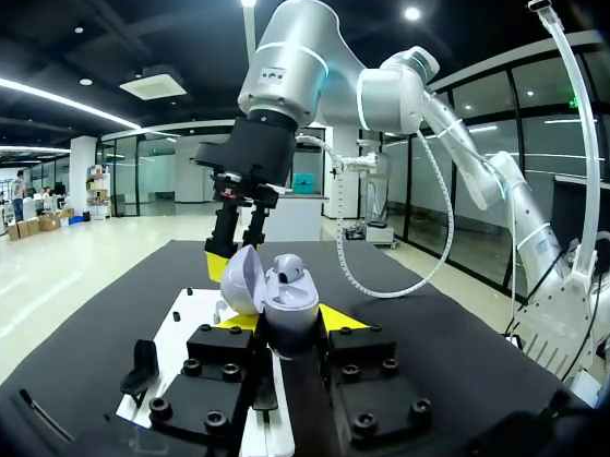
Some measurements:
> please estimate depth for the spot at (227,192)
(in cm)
about 19.7 cm
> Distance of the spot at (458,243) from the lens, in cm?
about 241.3 cm
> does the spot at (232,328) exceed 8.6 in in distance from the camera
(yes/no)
no
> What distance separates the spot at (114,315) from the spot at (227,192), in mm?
about 288 mm
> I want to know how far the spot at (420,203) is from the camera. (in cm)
about 313.9 cm
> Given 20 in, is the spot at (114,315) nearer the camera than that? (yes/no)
yes
